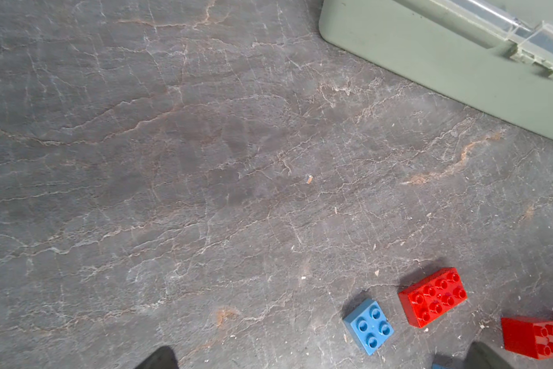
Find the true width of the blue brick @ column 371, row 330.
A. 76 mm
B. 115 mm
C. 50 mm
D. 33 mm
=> D. 33 mm
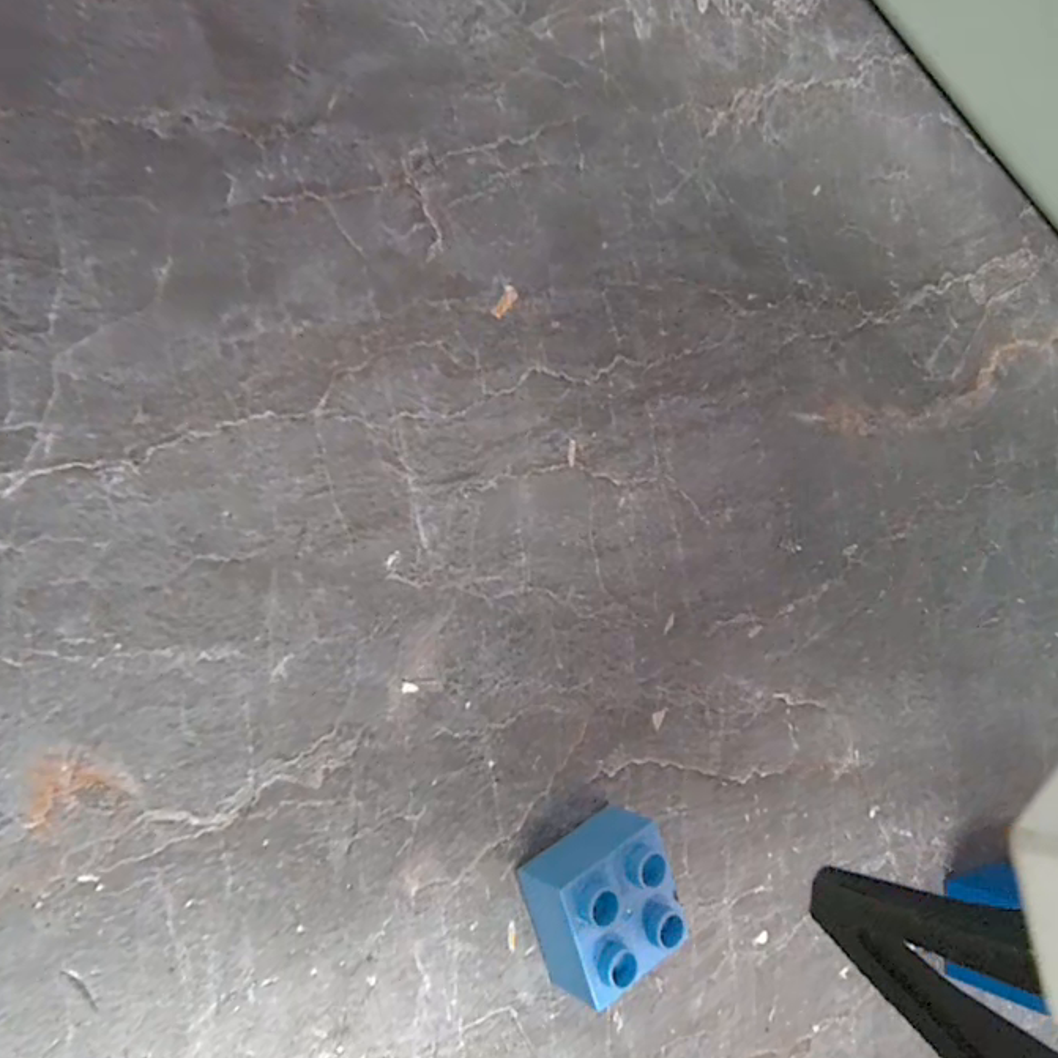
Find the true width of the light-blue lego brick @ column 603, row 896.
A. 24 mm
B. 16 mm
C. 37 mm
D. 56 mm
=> C. 37 mm
